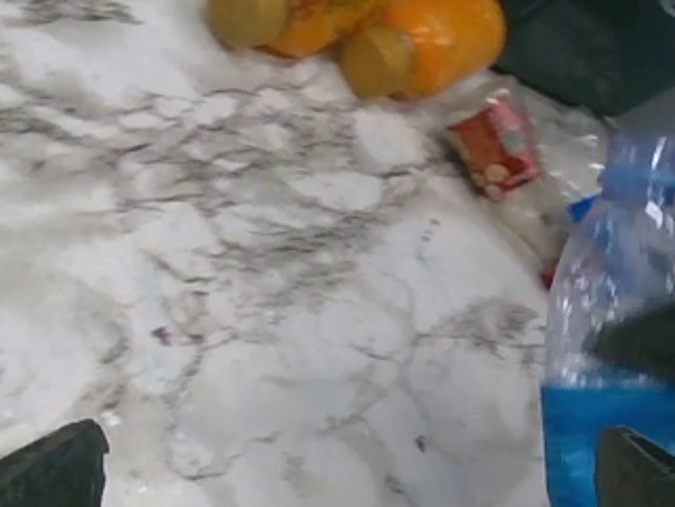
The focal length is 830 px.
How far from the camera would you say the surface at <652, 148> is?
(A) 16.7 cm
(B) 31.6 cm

(B) 31.6 cm

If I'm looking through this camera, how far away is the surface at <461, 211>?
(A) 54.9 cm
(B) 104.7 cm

(A) 54.9 cm

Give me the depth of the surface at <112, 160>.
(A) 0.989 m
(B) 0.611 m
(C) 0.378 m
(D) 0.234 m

(C) 0.378 m

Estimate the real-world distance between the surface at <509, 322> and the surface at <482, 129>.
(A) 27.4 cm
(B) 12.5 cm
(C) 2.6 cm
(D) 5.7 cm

(B) 12.5 cm

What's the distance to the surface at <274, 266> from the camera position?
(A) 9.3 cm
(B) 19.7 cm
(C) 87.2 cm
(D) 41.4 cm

(D) 41.4 cm

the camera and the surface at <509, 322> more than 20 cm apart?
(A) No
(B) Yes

(B) Yes

